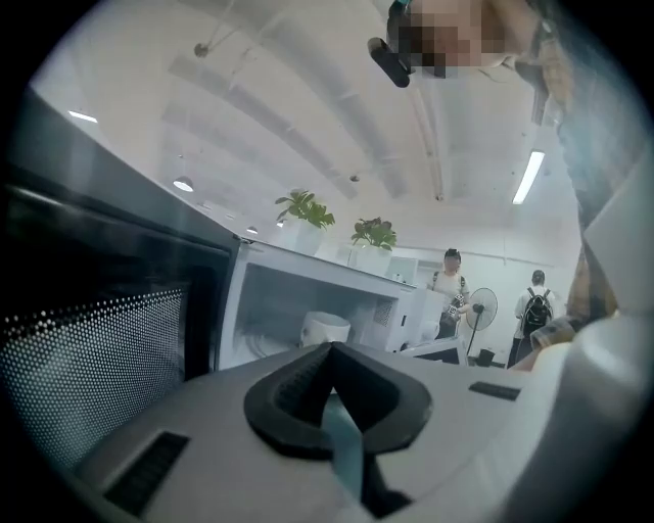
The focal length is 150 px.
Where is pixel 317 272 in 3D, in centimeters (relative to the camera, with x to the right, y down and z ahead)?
(-1.7, 1.5, 22.8)

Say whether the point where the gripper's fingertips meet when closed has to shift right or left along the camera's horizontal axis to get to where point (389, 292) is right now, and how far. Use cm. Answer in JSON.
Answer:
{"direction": "right", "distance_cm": 10.8}

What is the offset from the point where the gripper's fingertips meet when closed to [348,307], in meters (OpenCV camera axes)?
(0.050, 0.078, 0.318)

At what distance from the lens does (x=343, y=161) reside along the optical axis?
3.13m

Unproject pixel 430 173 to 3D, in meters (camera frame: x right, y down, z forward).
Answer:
(1.934, -1.692, 2.370)

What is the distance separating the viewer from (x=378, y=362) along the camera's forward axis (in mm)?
73

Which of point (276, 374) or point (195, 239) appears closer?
point (276, 374)

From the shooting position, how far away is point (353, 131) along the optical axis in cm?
228.3

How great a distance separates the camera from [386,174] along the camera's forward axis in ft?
10.15

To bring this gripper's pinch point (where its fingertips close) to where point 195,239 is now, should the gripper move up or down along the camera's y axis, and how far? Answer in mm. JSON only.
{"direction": "up", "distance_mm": 69}

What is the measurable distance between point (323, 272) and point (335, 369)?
0.488 ft

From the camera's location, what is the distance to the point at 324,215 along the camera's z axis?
0.31 meters

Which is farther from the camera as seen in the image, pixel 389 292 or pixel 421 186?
pixel 421 186

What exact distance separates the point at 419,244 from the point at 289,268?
372.6 centimetres

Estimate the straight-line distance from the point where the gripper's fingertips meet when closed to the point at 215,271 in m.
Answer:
0.13

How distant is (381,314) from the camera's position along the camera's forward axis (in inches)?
12.66

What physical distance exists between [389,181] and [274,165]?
9.856ft

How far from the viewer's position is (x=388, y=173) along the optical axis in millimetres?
3035

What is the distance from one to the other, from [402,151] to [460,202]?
5.929 feet

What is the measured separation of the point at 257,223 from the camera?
17.441ft

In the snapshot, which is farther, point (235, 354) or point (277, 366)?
point (235, 354)

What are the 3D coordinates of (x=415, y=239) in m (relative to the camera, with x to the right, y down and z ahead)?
(2.032, -0.532, 3.316)

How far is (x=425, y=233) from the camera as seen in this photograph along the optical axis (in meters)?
3.18

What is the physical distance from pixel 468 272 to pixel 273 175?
5.37 metres

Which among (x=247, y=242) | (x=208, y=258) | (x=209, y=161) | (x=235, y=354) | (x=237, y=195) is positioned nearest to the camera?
(x=208, y=258)

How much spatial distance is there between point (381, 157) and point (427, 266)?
2.66 meters

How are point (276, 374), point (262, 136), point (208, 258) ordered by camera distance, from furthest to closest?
1. point (262, 136)
2. point (208, 258)
3. point (276, 374)
